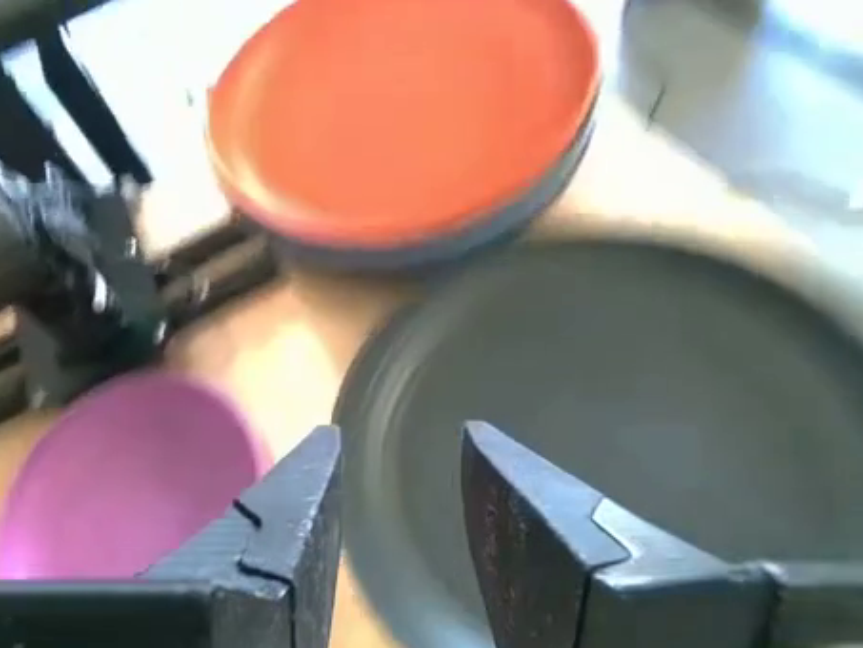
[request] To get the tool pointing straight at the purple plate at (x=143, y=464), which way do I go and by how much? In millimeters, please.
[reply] left by 159 millimeters and down by 188 millimeters
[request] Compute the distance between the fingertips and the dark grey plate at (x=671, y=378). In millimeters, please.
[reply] 165 millimeters
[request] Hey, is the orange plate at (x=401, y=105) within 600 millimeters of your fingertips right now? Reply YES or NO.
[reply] YES
